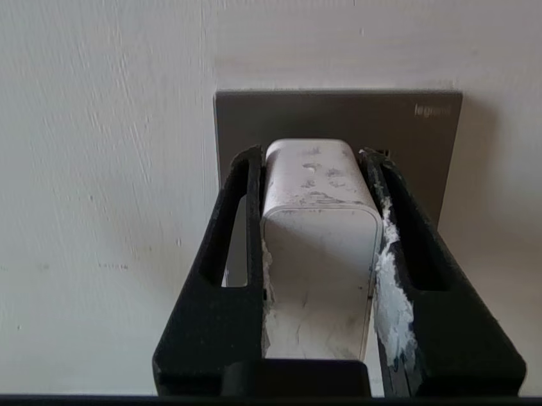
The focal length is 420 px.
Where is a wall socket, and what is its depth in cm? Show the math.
Location: (416, 129)
Edges: (214, 114), (451, 158)
Size in the image = sqrt((451 - 214)^2 + (158 - 114)^2) = 241 px
Actual size: about 8.7 cm
Distance from the camera = focal length * actual size / size in the image = 420 * 8.7 / 241 = 15.2 cm
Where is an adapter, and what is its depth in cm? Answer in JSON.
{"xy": [321, 213], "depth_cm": 9.0}
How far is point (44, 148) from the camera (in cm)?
15.7
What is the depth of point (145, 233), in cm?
17.2
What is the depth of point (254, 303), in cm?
7.5
